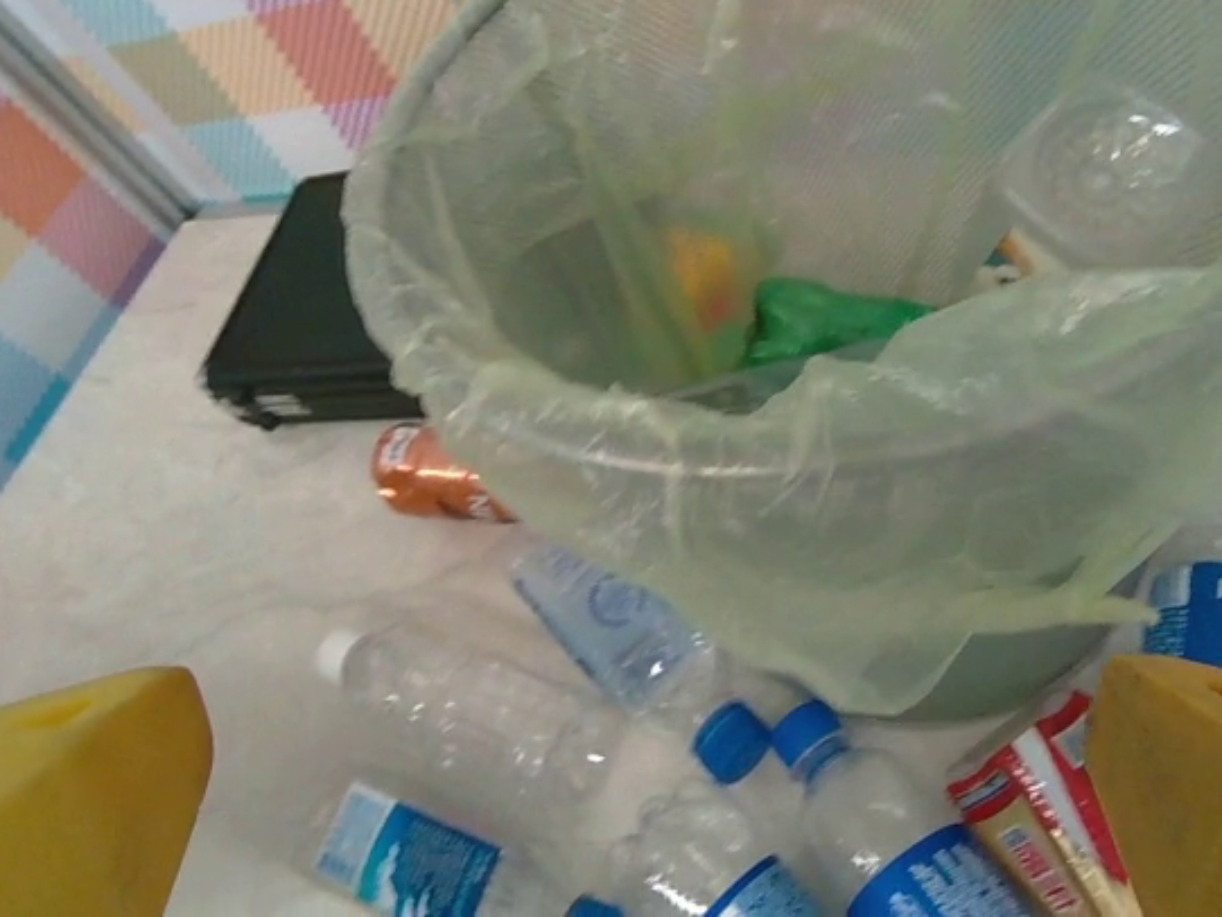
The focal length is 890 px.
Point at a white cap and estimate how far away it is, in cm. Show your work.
Position in the image: (342, 640)
Edge pixels: (323, 678), (347, 629)
Span in pixels = √((347 - 323)² + (678 - 629)²) = 55 px
Actual span ≈ 2.7 cm
Depth = focal length × actual span / span in pixels = 890 × 2.7 / 55 = 43.7 cm
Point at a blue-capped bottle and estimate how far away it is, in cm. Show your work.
Position in the image: (891, 848)
Edge pixels: (822, 876), (941, 790)
Span in pixels = √((941 - 822)² + (876 - 790)²) = 147 px
Actual span ≈ 5.7 cm
Depth = focal length × actual span / span in pixels = 890 × 5.7 / 147 = 34.5 cm
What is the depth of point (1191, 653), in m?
0.320
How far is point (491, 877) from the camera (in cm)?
36.1
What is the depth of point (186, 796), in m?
0.090
